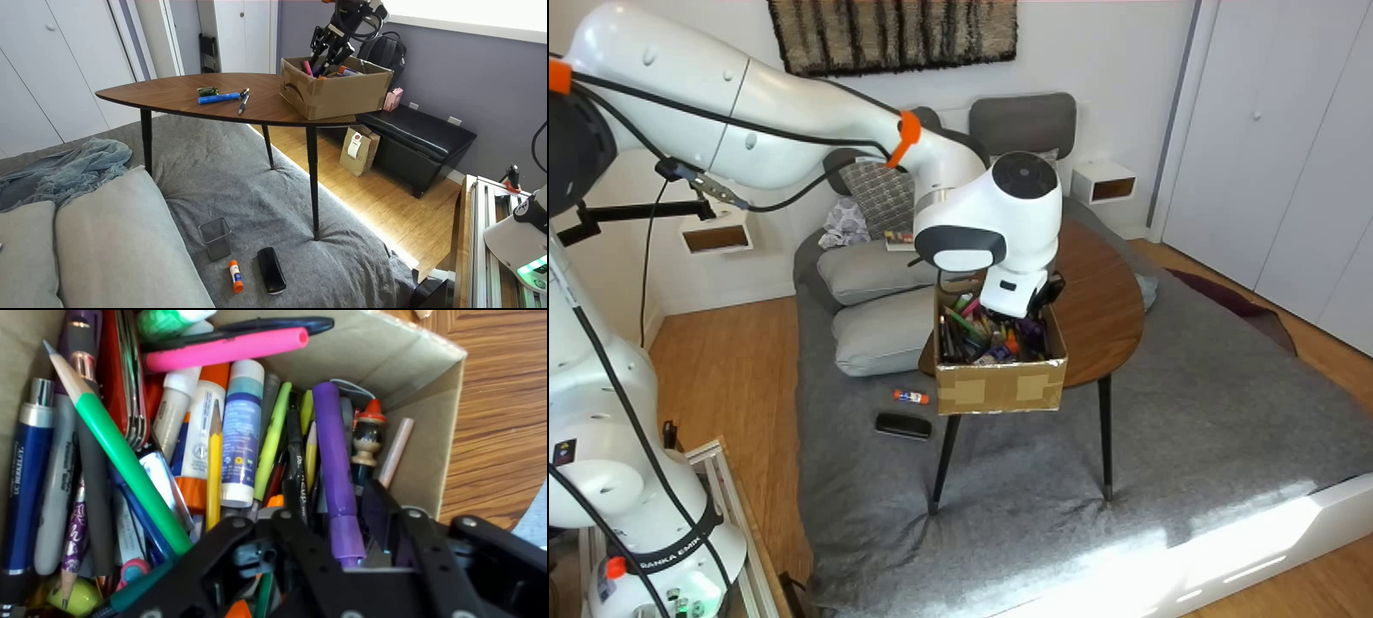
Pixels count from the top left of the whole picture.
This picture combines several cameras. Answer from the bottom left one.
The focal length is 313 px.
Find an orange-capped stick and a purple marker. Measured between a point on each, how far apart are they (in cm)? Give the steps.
Orange-capped stick: at (202, 426), depth ≈ 18.3 cm
Purple marker: at (336, 455), depth ≈ 19.2 cm
Offset in the image plane ≈ 8.2 cm
Depth offset = 19.2 − 18.3 = 0.9 cm
Straight-line distance = √(offset in the image plane² + depth offset²) = √(8.2² + 0.9²) = 8.2 cm
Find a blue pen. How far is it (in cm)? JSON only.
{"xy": [32, 481], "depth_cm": 13.8}
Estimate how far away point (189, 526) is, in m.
0.162
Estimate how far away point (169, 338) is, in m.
0.170
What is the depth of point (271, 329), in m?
0.136
